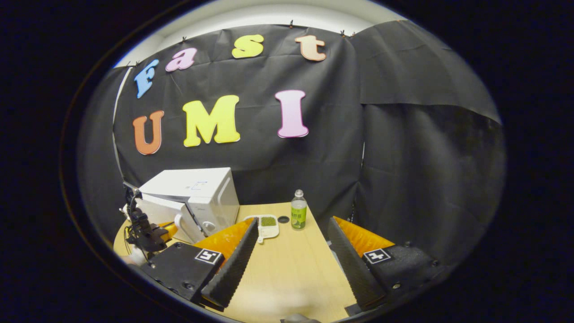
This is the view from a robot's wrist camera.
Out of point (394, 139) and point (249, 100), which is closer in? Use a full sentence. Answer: From the camera's viewpoint, the closer of point (394, 139) and point (249, 100) is point (394, 139).
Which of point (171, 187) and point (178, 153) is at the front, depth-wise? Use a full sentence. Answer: Weighing point (171, 187) against point (178, 153) for camera distance, the nearer is point (171, 187).
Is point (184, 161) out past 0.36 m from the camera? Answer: Yes
